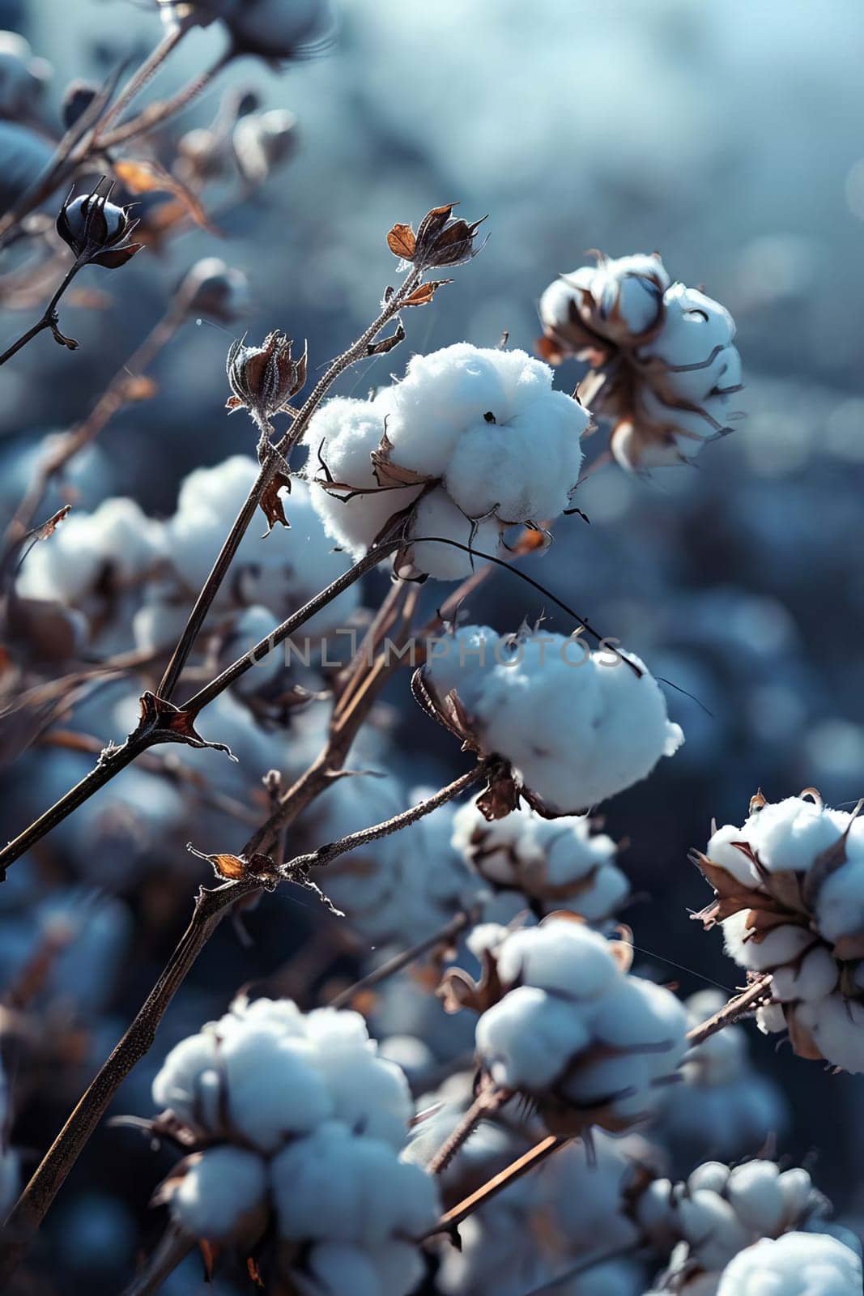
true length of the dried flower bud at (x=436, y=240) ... 0.023 m
